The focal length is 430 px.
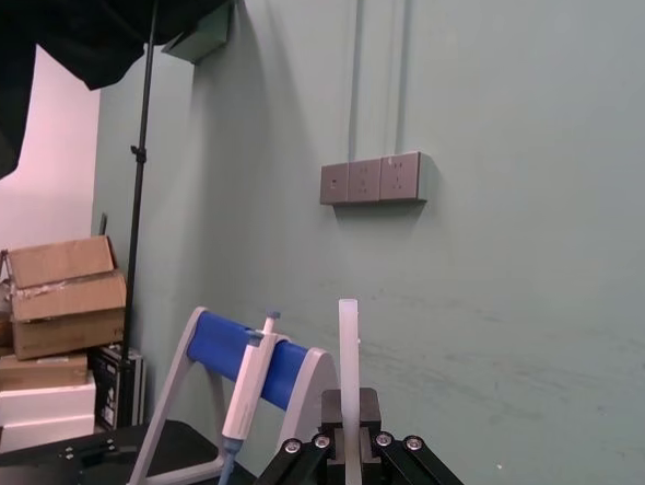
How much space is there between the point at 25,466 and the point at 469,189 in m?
0.707

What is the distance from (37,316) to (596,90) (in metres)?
1.814

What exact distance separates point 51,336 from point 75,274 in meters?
0.254

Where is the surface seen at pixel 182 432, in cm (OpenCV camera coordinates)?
(-27.1, 36.7, 82.1)

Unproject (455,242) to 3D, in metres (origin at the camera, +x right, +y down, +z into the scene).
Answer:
(0.232, 0.000, 0.752)

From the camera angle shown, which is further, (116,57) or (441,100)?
(116,57)

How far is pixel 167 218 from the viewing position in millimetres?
1638

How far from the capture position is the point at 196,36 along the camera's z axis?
4.499 ft

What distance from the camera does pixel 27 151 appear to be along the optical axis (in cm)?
216.7

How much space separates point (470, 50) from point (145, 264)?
1471 mm

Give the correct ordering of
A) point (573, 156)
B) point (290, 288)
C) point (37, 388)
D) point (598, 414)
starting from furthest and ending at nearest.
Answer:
point (37, 388) → point (290, 288) → point (573, 156) → point (598, 414)

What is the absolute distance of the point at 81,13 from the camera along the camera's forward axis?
1073mm

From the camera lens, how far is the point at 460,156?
757mm

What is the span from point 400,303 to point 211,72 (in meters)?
1.081

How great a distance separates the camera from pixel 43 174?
7.264ft

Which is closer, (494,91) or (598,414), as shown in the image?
(598,414)

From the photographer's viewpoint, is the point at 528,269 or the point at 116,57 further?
the point at 116,57

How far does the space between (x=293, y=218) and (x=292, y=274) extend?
0.458 feet

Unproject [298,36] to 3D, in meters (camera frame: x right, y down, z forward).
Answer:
(-0.061, -0.535, 1.122)

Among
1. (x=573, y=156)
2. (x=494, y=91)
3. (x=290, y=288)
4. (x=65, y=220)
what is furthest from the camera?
(x=65, y=220)

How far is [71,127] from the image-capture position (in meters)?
2.281

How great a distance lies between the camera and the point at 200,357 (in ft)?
2.010

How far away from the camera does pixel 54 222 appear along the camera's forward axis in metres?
2.265
